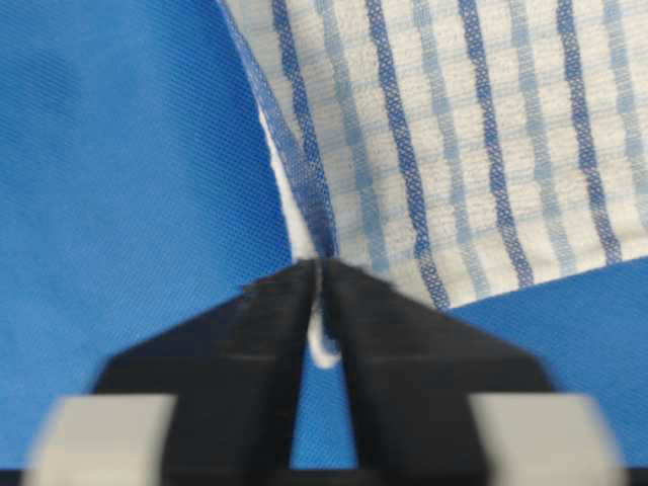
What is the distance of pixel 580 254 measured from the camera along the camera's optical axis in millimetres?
198

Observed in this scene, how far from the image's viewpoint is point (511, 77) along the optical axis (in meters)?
0.196

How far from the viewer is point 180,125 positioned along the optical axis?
20.5 centimetres

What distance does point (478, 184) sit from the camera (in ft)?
0.649

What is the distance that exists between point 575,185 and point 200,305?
4.81 inches

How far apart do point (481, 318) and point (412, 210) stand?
1.61 inches

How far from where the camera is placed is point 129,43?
201mm

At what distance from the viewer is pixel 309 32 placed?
0.632 feet

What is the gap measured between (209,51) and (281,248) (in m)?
0.064

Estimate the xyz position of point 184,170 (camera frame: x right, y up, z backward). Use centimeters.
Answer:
(-4.3, 2.6, -20.8)

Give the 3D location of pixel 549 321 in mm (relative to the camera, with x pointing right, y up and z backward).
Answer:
(72, -22, -205)

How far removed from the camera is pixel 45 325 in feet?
0.712

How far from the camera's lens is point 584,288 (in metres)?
0.203

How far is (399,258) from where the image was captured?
0.199m

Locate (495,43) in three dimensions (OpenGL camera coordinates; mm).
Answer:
(52, 62, -195)

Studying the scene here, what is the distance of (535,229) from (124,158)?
0.424 feet

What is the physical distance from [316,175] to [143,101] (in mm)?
60

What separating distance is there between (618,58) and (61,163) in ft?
0.566
